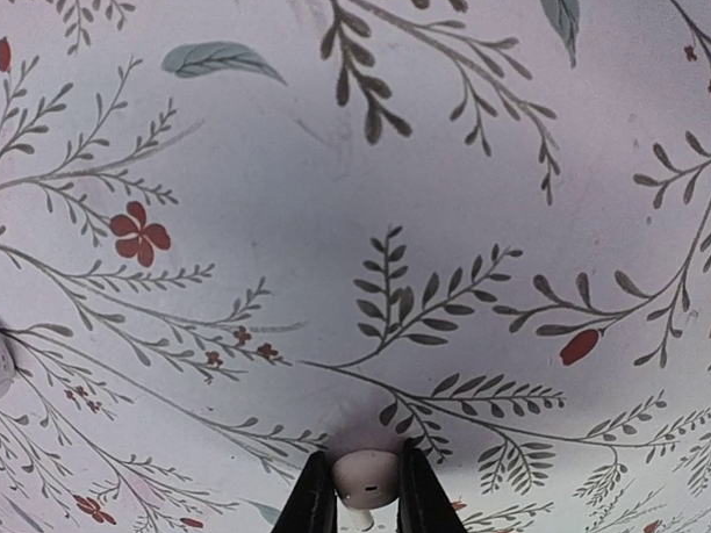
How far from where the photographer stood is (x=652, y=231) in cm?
7.2

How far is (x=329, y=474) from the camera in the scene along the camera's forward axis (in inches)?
3.32

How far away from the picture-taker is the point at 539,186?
0.070 m

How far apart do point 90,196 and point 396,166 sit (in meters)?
0.066

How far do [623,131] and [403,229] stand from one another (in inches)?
2.00

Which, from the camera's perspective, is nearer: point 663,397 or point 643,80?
point 643,80

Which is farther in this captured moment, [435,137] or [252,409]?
[252,409]

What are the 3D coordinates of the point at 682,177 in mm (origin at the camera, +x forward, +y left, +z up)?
(67, -74, 20)

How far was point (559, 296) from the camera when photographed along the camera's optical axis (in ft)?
0.254

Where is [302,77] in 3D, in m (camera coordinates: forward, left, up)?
(0.065, 0.009, 0.034)

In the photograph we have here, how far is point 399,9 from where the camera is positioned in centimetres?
6.0

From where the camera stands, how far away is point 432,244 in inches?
2.93

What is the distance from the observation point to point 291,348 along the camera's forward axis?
0.271 feet

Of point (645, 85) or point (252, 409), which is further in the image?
point (252, 409)

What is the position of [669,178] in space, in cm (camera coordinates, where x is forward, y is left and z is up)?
(6.8, -7.0, 2.0)

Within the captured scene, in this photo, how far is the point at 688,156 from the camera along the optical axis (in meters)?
0.066

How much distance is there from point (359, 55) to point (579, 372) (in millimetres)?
86

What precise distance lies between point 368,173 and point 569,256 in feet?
0.147

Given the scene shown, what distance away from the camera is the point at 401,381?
0.279ft

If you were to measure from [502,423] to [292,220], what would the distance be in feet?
0.229

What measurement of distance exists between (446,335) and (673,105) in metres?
0.073
